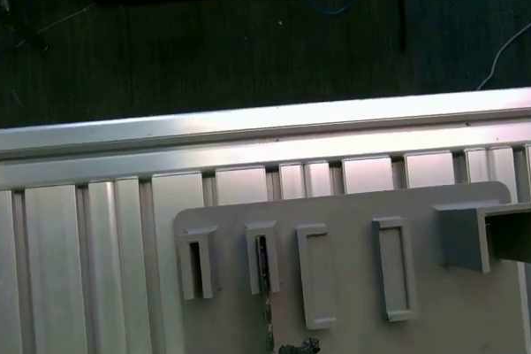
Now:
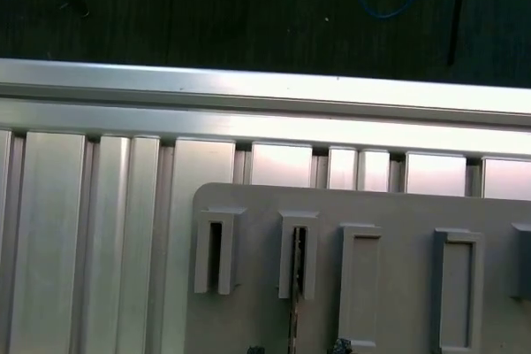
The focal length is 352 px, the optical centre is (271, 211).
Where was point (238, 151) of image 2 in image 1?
[205, 178]
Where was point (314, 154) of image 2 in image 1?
[268, 171]
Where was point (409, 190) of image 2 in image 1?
[348, 191]
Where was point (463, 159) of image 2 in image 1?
[388, 159]
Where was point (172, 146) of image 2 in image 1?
[149, 182]
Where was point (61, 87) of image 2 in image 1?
[48, 147]
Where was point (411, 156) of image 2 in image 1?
[346, 162]
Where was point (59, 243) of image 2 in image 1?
[66, 278]
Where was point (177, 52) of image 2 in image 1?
[141, 74]
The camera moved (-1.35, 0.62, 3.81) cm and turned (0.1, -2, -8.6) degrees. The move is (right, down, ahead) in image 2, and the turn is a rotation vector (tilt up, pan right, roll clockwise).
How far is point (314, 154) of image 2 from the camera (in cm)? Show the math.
In image 1: (268, 171)
Lens distortion: small
Without the rotation = (268, 171) rotated by (-0.1, 2, 8.6) degrees = (286, 173)
Shift in x = 286 - 314 = -28 px
Pixels from centre = 286 - 271 = 15 px
Depth = (focal length × move right - pixels from centre × move ahead) / shift = (352 × (-1.35) - 15 × 3.81) / (-28) = (-475.2 - 57.15) / (-28) = -532.35 / (-28) = 19.0 cm
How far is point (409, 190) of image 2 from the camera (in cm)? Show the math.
In image 1: (348, 191)
Lens distortion: small
Without the rotation = (348, 191) rotated by (-0.1, 2, 8.6) degrees = (363, 204)
Shift in x = 363 - 409 = -46 px
Pixels from centre = 363 - 271 = 92 px
Depth = (focal length × move right - pixels from centre × move ahead) / shift = (352 × (-1.35) - 92 × 3.81) / (-46) = (-475.2 - 350.52) / (-46) = -825.72 / (-46) = 18.0 cm
